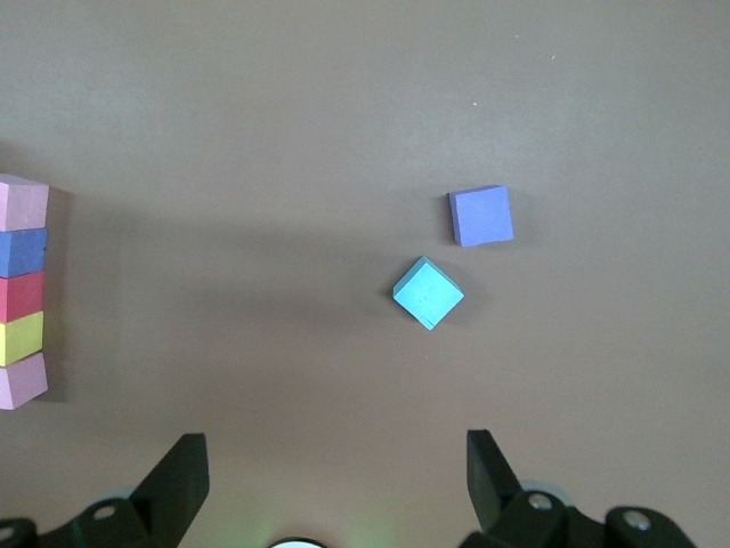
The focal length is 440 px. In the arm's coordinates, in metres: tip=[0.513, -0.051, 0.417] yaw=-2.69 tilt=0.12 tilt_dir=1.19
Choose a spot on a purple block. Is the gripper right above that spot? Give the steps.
Purple block: at (480, 210)
Where the gripper would land: (384, 258)
Gap right in the picture ≈ 0.111 m
Gap up in the picture ≈ 0.064 m
Picture right, in the arm's axes = (cos(yaw), sin(yaw)) = (cos(-2.69), sin(-2.69)) = (-0.900, -0.436)
Picture up, in the arm's axes = (-sin(yaw), cos(yaw)) = (0.436, -0.900)
Move = gap right × picture right + gap up × picture up = 0.111 × (-0.900, -0.436) + 0.064 × (0.436, -0.900) = (-0.072, -0.106) m
Goal = tip + move = (0.513, -0.051) + (-0.072, -0.106) = (0.441, -0.157) m
Distance to move = √((-0.072)² + (-0.106)²) = 0.128 m
Lined up (within 0.02 m)? 0.128 ≥ 0.02, so no
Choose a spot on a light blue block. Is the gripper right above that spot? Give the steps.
Light blue block: at (424, 291)
Where the gripper would land: (384, 258)
Gap right in the picture ≈ 0.050 m
Gap up in the picture ≈ -0.031 m
Picture right, in the arm's axes = (cos(yaw), sin(yaw)) = (cos(-2.69), sin(-2.69)) = (-0.900, -0.436)
Picture up, in the arm's axes = (-sin(yaw), cos(yaw)) = (0.436, -0.900)
Move = gap right × picture right + gap up × picture up = 0.050 × (-0.900, -0.436) + (-0.031) × (0.436, -0.900) = (-0.059, 0.006) m
Goal = tip + move = (0.513, -0.051) + (-0.059, 0.006) = (0.454, -0.045) m
Distance to move = √((-0.059)² + 0.006²) = 0.059 m
Lined up (within 0.02 m)? 0.059 ≥ 0.02, so no
